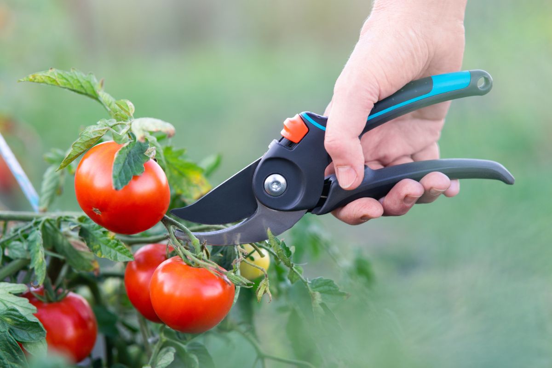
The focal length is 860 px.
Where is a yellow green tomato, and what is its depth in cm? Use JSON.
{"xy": [255, 260], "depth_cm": 54.6}
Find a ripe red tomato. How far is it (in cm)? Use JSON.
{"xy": [122, 201], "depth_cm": 44.5}
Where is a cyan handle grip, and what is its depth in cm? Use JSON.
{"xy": [418, 96], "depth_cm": 54.9}
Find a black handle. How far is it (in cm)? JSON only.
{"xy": [408, 171], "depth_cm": 55.2}
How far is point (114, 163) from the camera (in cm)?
43.7
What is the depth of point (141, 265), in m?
0.501
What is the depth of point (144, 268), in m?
0.499
